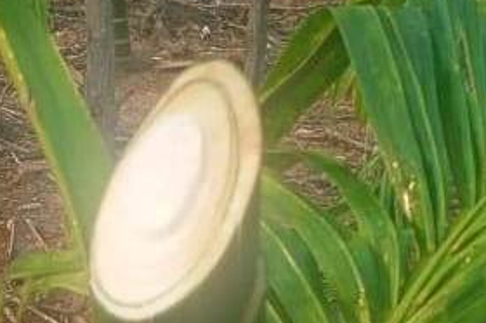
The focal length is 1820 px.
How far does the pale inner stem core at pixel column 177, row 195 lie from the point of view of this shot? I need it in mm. around 1112 mm
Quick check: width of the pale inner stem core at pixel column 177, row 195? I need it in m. around 0.082 m
